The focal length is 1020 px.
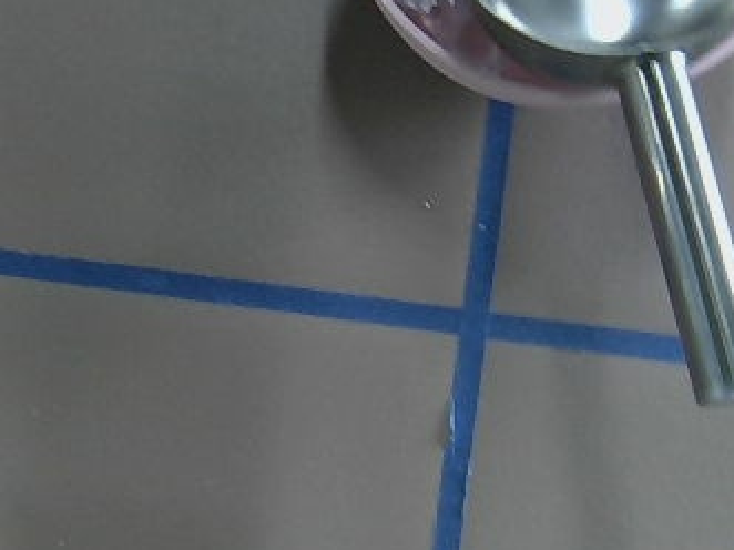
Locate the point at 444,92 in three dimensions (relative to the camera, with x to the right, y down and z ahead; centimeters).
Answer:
(2.9, -6.8, 39.1)

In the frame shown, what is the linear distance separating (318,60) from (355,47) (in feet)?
0.05

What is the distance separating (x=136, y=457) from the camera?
372 mm

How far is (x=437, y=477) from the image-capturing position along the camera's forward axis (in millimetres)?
375

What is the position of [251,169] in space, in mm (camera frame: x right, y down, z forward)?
(-43, -40, 385)

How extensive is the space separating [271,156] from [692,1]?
0.15m

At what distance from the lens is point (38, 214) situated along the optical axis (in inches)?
15.02

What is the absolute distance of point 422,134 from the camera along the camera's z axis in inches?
15.30

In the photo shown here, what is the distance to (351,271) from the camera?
38.2 cm

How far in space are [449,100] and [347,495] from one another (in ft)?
0.50

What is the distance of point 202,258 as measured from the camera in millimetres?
381

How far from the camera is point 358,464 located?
1.228 ft

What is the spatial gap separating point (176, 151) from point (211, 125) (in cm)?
1.7

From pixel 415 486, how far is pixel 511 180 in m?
0.12

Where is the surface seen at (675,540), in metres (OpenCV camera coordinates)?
(0.111, 0.096, 0.375)

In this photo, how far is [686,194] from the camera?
28.1 centimetres

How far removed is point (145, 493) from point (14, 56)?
0.569 ft

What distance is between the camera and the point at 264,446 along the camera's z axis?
1.228 feet
